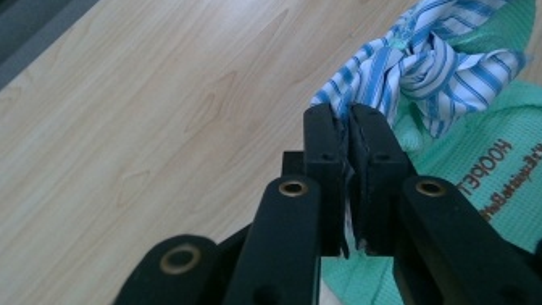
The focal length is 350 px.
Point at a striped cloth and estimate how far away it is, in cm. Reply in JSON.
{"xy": [408, 65], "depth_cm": 10.5}
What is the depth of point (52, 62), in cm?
32.4
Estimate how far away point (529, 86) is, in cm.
22.7
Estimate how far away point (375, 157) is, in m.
0.076
